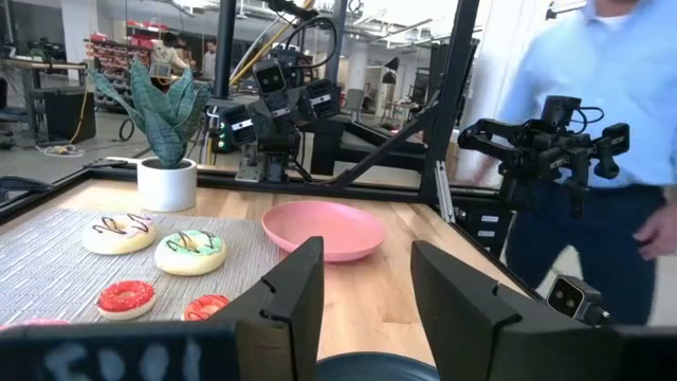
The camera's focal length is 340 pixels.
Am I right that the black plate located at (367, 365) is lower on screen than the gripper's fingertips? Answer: yes
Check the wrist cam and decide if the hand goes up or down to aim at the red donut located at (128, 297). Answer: down
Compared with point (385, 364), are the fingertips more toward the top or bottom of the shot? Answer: top
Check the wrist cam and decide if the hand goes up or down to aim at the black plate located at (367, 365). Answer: down
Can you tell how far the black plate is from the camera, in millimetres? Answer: 300 millimetres
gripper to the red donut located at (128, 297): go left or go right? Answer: left
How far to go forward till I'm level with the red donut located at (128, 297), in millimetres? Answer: 176 millimetres
